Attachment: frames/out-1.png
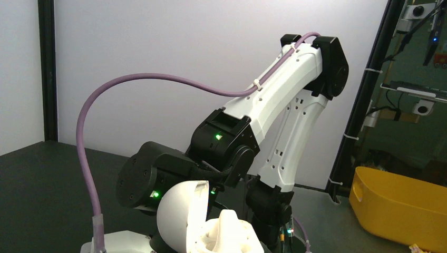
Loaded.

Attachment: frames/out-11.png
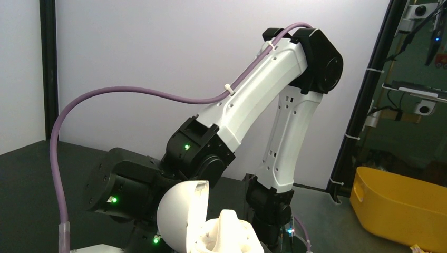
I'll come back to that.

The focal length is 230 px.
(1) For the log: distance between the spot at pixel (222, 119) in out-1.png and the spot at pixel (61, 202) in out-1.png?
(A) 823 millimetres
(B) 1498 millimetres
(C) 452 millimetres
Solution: (C)
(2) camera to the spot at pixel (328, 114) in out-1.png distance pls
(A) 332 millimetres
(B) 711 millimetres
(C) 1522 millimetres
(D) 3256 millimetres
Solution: (B)
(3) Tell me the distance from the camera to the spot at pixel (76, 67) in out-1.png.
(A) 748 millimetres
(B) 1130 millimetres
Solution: (A)
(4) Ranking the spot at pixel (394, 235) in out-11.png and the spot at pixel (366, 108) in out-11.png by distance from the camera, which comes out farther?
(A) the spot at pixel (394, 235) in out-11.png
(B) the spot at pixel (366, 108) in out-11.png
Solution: (B)
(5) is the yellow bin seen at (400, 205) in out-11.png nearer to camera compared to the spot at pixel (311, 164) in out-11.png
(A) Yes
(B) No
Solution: (A)
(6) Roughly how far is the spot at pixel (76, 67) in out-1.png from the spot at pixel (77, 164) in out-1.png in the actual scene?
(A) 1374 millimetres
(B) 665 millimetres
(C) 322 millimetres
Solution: (C)
